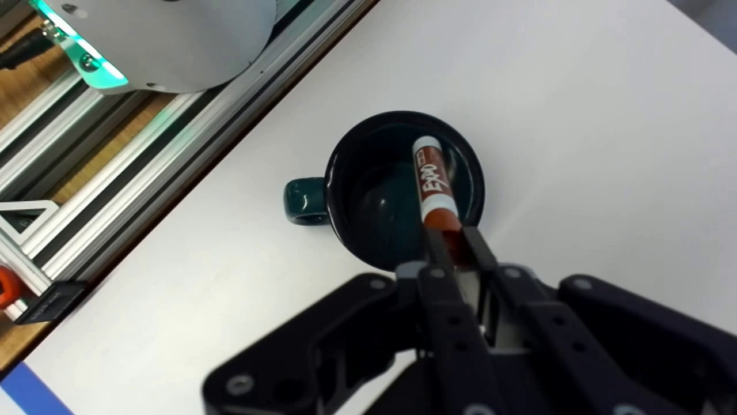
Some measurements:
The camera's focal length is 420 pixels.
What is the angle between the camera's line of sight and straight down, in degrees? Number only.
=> 9
